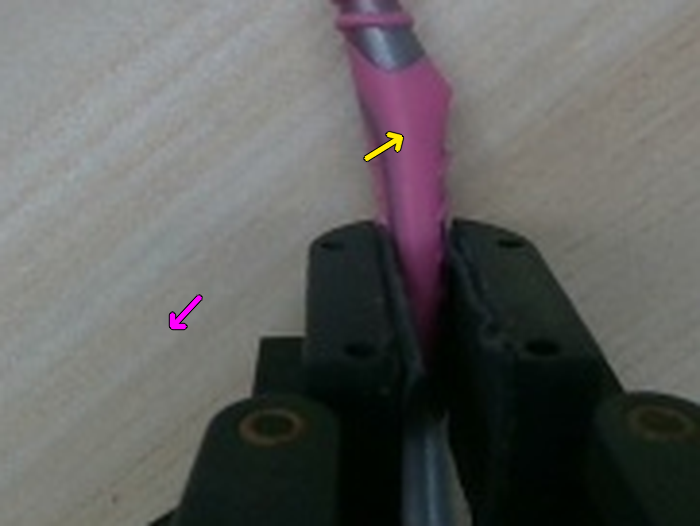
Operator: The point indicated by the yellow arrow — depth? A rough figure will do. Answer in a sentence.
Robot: The distance between the lens and the point indicated by the yellow arrow is 4 inches.
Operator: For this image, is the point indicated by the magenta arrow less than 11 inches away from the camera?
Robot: Yes.
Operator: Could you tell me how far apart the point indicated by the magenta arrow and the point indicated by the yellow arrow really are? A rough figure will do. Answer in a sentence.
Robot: The direct distance between the point indicated by the magenta arrow and the point indicated by the yellow arrow works out to 2 inches.
